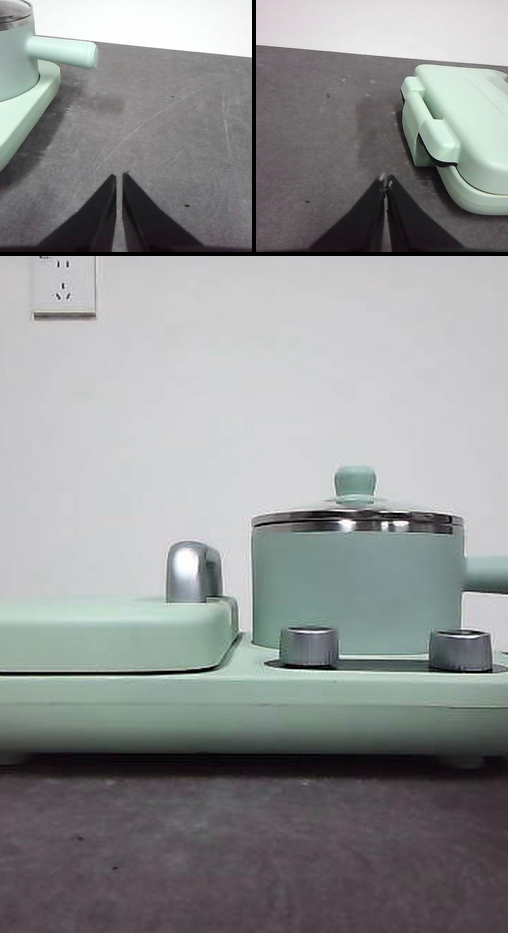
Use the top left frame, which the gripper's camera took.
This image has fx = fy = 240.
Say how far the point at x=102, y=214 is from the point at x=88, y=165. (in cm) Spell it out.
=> Twenty-one centimetres.
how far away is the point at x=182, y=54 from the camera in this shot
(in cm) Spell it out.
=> Sixty-six centimetres.
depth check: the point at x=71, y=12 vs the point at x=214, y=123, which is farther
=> The point at x=71, y=12.
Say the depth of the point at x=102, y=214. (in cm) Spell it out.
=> Eight centimetres.
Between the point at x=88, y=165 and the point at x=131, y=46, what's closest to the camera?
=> The point at x=88, y=165.
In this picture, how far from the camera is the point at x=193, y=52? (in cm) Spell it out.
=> Sixty-nine centimetres.
